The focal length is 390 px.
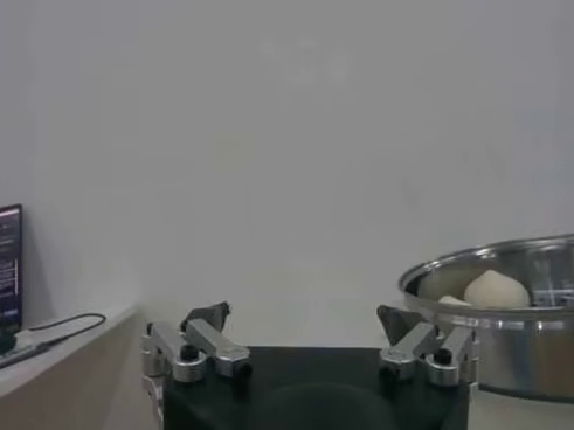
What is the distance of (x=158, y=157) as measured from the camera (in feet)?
2.570

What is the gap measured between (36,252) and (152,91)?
0.423 metres

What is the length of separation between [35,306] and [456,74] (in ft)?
3.171

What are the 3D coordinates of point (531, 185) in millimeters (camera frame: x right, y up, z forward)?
(442, 54, 686)

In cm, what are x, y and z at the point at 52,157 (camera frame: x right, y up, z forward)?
(-49.8, 12.2, 81.5)

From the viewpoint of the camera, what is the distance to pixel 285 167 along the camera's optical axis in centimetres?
74.9

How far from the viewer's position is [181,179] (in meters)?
0.778

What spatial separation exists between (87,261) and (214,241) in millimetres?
280

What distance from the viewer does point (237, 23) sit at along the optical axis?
75.3cm

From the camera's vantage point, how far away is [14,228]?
801 mm

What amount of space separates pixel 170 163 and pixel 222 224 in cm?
16.6

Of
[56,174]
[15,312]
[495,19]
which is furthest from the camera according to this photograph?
[56,174]

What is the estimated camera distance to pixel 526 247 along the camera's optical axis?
0.514m

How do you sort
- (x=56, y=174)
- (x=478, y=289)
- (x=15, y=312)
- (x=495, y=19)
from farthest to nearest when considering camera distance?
(x=56, y=174)
(x=15, y=312)
(x=495, y=19)
(x=478, y=289)

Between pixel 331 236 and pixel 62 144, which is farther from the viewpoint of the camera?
pixel 62 144

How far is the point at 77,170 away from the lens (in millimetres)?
808

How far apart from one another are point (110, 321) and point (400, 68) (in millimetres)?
694

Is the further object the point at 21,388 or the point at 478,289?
the point at 21,388

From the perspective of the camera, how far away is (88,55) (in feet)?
2.624

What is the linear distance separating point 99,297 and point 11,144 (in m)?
0.384

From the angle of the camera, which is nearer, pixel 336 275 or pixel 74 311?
pixel 336 275

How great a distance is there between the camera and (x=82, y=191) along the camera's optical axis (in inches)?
31.76

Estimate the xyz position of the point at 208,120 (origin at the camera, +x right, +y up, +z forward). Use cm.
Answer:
(-15.5, 18.7, 76.8)
